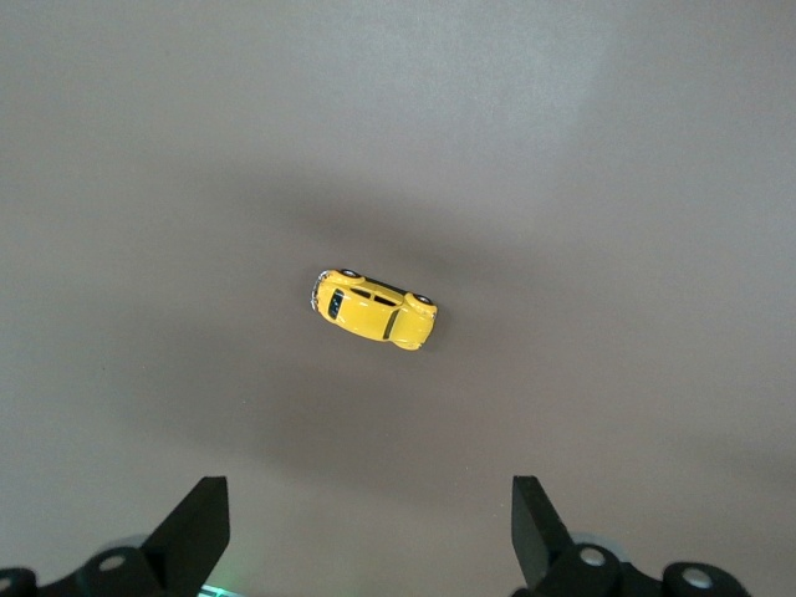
The width of the car is 5.0 centimeters.
The true length of the car, not its pixel size, is 10.8 centimeters.
In camera coordinates, the car has a depth of 40.0 centimeters.
